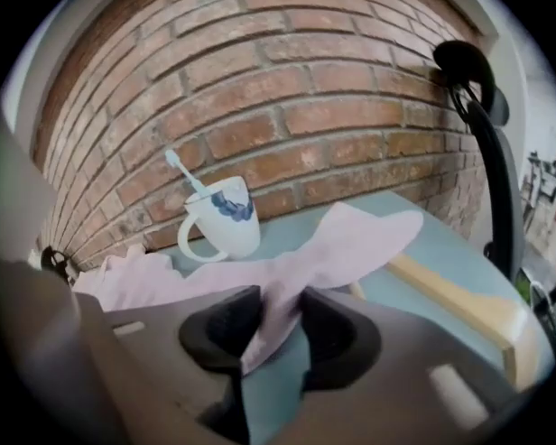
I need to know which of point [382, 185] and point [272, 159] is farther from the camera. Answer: point [382, 185]
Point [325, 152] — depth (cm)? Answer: 19.6
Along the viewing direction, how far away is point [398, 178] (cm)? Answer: 22.4
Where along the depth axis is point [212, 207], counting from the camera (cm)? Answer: 12.2
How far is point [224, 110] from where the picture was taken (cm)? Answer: 15.6
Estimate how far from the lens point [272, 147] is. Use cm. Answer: 18.9
